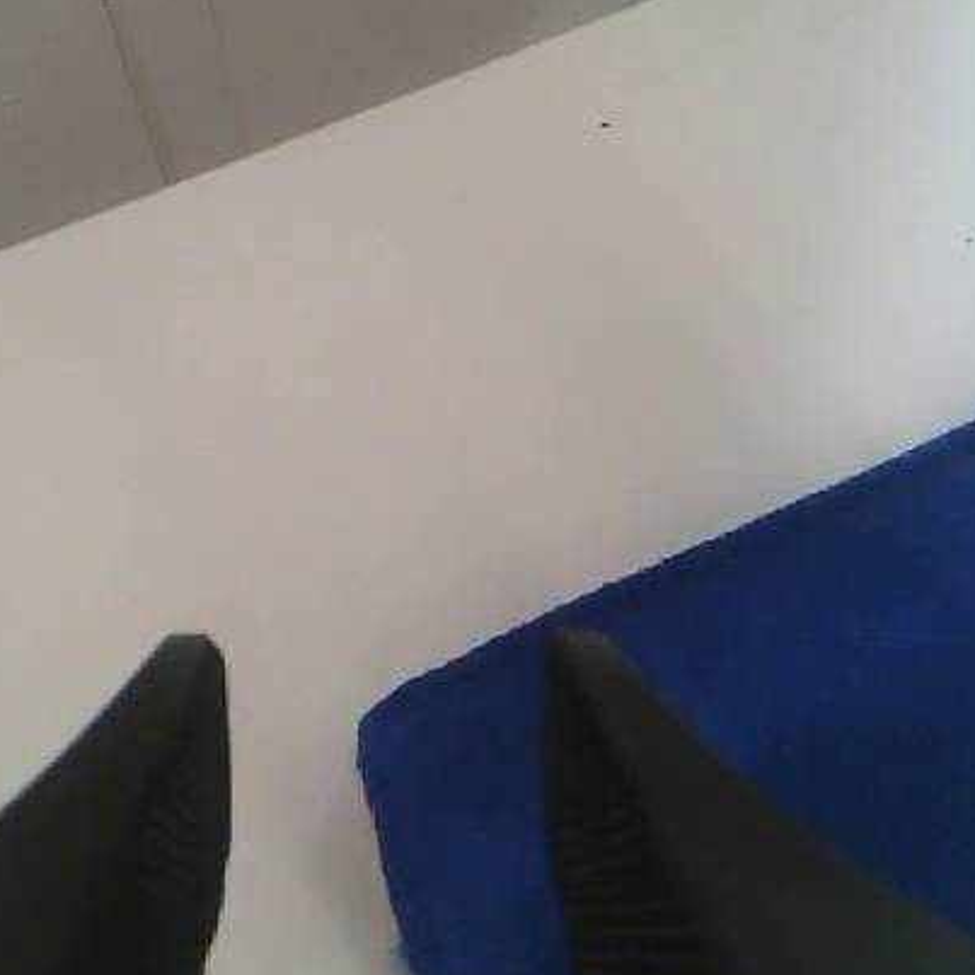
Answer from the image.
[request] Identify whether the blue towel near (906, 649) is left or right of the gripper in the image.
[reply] Right
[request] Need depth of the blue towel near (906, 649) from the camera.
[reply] 22.2 centimeters
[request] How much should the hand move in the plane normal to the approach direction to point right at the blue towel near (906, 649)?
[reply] 9.8 centimeters to the right and 4.9 centimeters down
